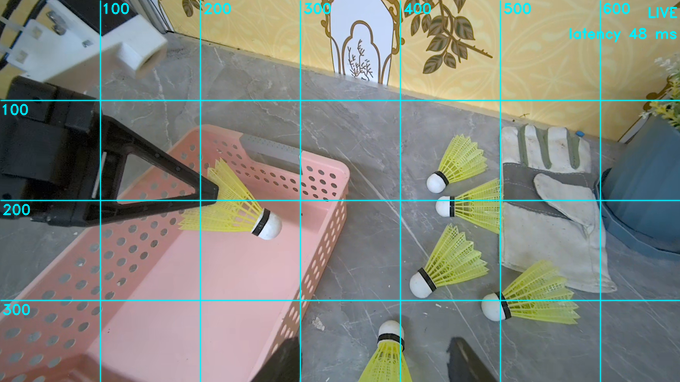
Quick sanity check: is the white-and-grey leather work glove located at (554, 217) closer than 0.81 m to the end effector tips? Yes.
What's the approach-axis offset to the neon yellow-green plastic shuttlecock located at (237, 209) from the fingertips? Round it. 0.15 m.
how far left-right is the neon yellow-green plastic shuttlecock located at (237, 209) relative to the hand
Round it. 0.12 m to the left.
